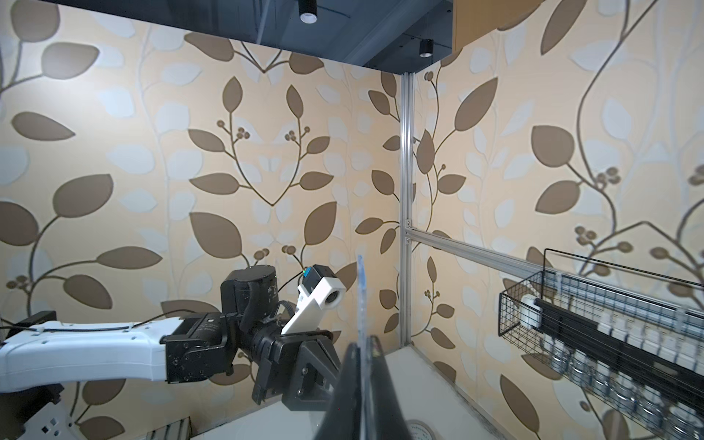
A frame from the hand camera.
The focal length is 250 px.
What's the depth of point 165,291 in this frame? [mm] Tell me briefly. Answer: Somewhere near 638 mm.
So how far away from us is point 629,158 in this picture? [mm] Tell me briefly. Answer: Point 629,158 sits about 408 mm away.
Along the viewing direction, how far away is point 369,124? [mm] Tell me briefly. Answer: Estimated at 849 mm.
depth from camera for point 568,234
[mm] Tell me briefly. Answer: Roughly 491 mm from the viewpoint.
Would you say point 257,349 or point 193,425 is farther from the camera? Tell me briefly. Answer: Point 193,425 is more distant.
